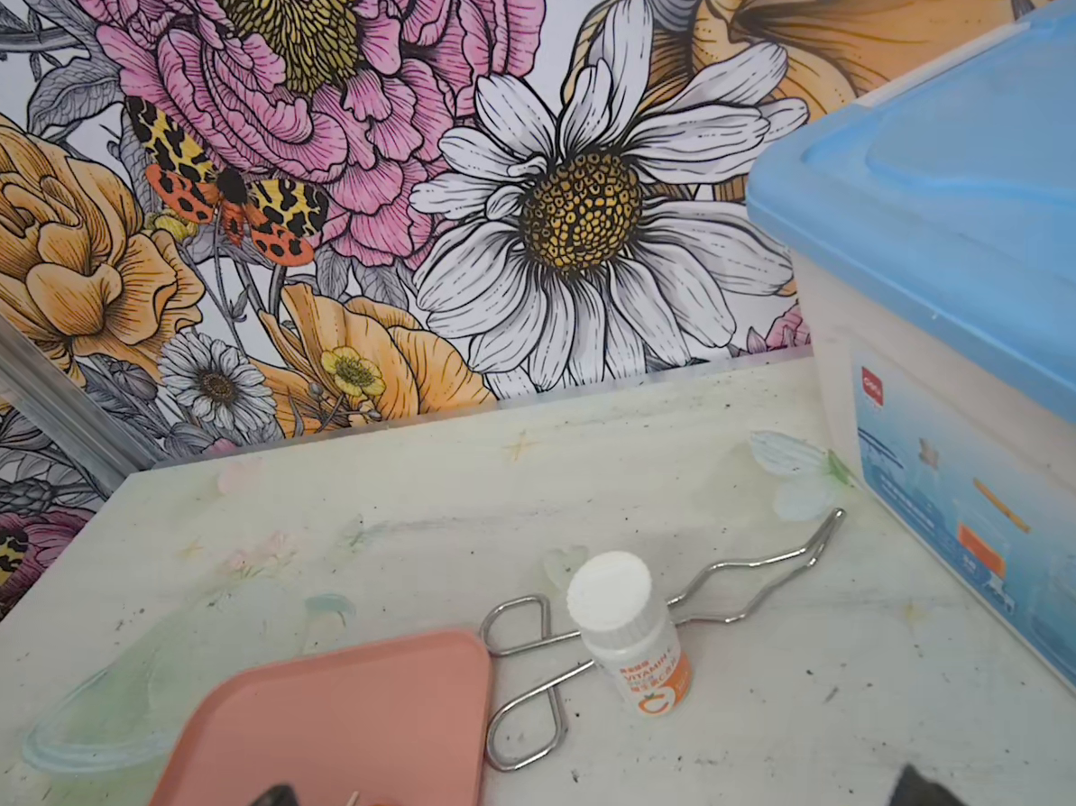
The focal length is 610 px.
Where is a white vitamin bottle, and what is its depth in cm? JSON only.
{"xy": [622, 621], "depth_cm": 26.8}
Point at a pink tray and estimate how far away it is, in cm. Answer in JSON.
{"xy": [370, 718], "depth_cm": 37.2}
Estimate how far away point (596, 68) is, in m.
0.41
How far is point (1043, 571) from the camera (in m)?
0.24
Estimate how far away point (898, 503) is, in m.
0.33
